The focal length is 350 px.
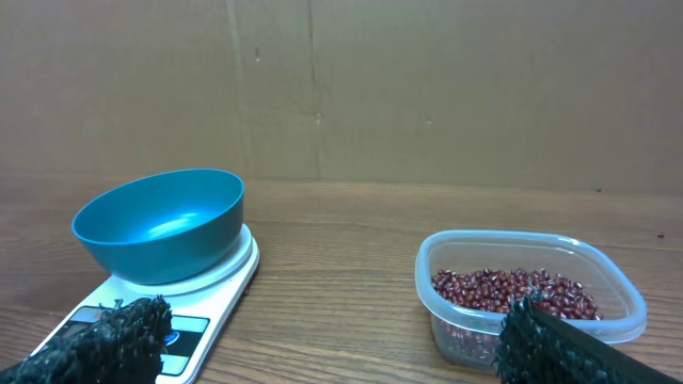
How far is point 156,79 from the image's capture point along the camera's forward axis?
2.128ft

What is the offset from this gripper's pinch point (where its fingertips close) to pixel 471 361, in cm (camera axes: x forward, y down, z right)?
(18.1, 10.2, 10.7)

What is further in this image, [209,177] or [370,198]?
[370,198]

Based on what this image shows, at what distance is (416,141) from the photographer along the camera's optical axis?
1.947ft

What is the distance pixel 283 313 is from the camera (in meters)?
0.351

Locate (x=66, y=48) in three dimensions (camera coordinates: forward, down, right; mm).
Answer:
(661, -273, -523)

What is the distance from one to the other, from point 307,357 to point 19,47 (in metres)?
0.829

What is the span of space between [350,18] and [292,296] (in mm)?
424

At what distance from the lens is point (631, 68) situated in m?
0.488

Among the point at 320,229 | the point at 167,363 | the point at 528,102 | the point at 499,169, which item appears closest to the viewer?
the point at 167,363

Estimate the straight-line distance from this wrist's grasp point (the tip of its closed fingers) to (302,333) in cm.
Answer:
25.5

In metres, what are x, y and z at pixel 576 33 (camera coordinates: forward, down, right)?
(0.485, -0.222, 0.337)

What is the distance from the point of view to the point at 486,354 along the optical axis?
265 mm

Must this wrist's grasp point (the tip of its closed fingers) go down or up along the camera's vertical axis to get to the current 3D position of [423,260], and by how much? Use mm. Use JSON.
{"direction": "down", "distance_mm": 26}

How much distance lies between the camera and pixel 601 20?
1.553 ft

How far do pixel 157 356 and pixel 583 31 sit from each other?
61.6cm

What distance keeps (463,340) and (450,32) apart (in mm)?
442

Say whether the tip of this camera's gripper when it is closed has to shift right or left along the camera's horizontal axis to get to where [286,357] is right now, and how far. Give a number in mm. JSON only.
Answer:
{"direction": "left", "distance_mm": 45}

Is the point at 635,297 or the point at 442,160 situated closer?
the point at 635,297

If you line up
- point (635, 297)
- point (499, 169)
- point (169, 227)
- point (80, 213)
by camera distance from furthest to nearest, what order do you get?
point (499, 169) → point (169, 227) → point (80, 213) → point (635, 297)

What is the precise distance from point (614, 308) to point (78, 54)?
2.915 ft

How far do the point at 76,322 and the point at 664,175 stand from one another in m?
0.797

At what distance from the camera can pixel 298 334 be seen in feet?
1.069

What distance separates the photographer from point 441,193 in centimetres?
58.0

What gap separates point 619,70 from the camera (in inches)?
19.37

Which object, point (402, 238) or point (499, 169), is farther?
point (499, 169)

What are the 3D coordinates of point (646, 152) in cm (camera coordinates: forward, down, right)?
(52.6, -5.9, 47.1)
